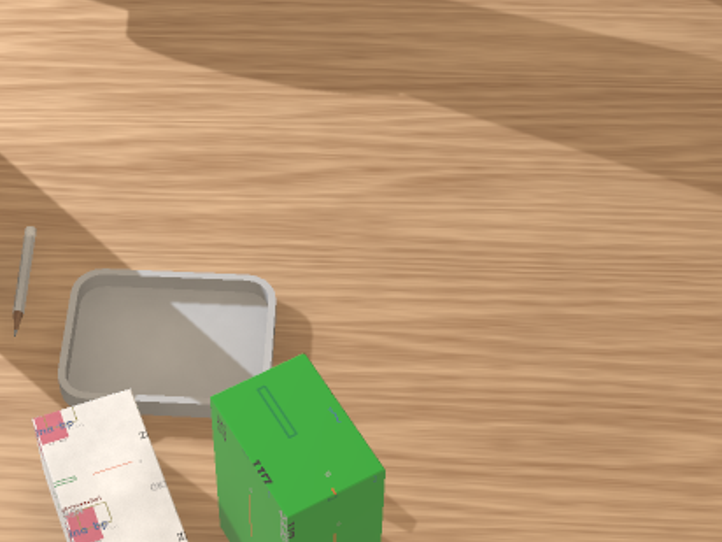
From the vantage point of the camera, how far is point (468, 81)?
1543mm

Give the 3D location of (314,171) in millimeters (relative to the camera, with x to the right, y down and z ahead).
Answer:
(-38, -81, 1480)

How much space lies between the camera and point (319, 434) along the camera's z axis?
3.713ft

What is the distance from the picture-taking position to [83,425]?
1.242 m

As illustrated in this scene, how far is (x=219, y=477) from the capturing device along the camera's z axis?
121.6 centimetres

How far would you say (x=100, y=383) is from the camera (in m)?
1.346

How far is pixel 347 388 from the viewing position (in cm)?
135.2

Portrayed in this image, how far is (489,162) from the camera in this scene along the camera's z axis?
148.9cm

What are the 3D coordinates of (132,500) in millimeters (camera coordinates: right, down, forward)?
(-152, 153, 1208)

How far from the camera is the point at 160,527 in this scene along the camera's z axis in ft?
3.925

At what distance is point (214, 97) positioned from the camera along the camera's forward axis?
5.009 ft
